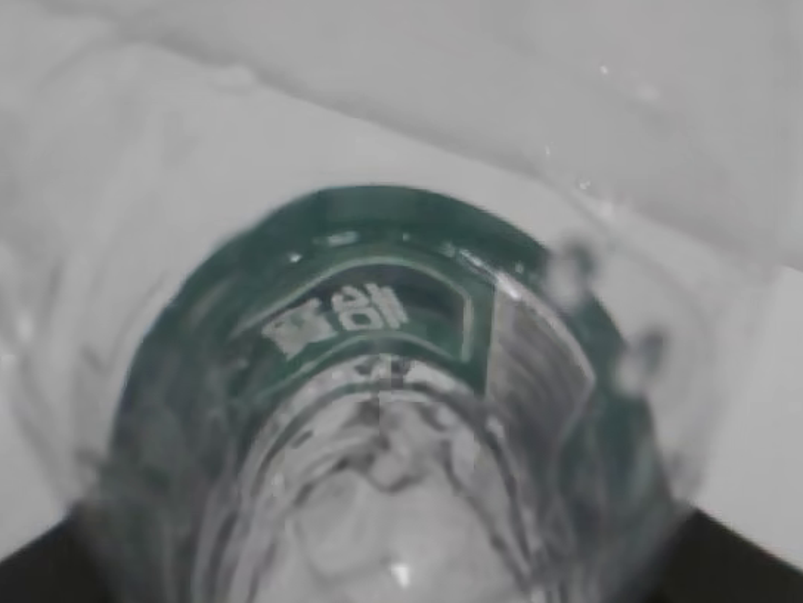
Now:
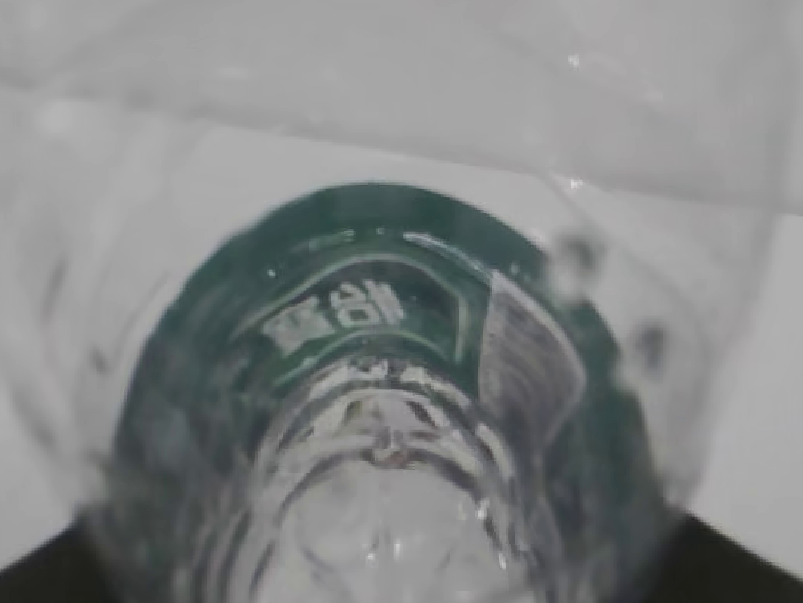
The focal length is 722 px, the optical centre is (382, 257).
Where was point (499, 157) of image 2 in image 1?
[754, 243]
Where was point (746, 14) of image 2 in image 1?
out of view
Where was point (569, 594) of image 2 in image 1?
on the gripper
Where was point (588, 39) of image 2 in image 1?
out of view
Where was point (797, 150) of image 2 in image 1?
out of view
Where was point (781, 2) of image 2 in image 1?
out of view
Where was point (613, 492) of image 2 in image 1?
on the gripper
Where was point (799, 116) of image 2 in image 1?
out of view
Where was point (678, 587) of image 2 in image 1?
on the gripper
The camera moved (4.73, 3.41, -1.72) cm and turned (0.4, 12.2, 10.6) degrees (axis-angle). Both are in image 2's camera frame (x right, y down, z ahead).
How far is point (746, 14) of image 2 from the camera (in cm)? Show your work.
Match in image 1: out of view, so can't triangulate
Depth by eye ≈ 45.1 cm
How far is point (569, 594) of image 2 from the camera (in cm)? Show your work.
Match in image 1: it moves with the camera, so can't triangulate
Depth by eye ≈ 8.6 cm
